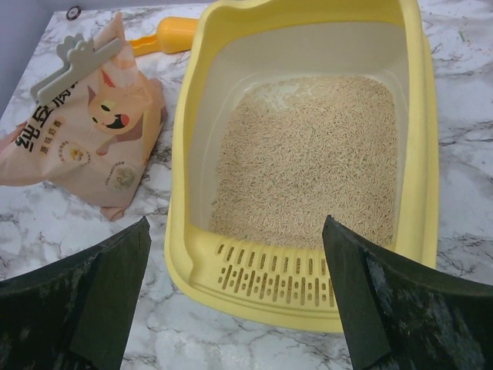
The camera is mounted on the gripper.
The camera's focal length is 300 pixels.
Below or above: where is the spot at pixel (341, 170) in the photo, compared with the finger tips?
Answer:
above
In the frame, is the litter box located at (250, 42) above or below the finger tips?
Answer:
above
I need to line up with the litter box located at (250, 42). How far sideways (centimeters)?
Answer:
right: 1.2
